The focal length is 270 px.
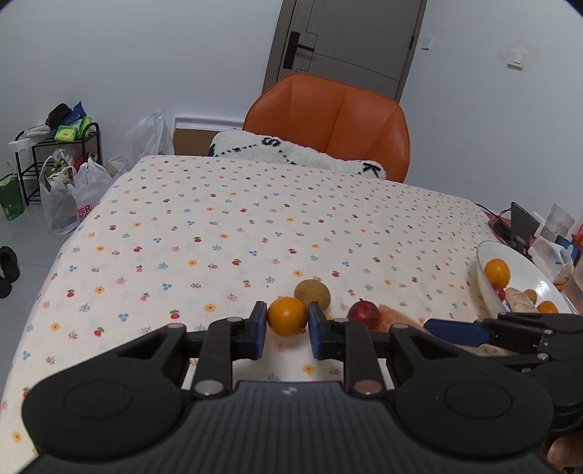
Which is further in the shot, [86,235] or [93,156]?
[93,156]

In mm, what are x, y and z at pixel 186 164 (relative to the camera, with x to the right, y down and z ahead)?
(-150, -115, 364)

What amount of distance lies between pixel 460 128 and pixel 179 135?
1504 millimetres

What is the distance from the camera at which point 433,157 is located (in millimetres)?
1264

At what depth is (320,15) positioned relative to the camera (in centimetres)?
112.5

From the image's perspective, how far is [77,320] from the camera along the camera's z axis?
13.9 centimetres

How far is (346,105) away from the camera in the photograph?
71.6 centimetres

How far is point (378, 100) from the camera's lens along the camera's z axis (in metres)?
0.689

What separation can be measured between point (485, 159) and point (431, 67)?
71.3cm

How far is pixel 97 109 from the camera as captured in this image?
1187 mm

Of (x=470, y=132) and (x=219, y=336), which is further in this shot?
(x=470, y=132)

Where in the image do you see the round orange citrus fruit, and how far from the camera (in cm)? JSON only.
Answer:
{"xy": [287, 315], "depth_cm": 14.8}

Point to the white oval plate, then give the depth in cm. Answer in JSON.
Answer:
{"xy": [486, 288], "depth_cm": 21.7}

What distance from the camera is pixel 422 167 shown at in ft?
4.450

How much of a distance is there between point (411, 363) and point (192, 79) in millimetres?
1640

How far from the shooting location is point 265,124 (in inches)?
27.89

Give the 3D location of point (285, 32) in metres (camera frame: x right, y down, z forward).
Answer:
(-0.022, -1.169, 1.172)

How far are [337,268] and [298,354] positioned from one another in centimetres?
10.2

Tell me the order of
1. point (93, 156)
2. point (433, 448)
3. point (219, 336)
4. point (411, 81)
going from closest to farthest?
point (433, 448), point (219, 336), point (93, 156), point (411, 81)
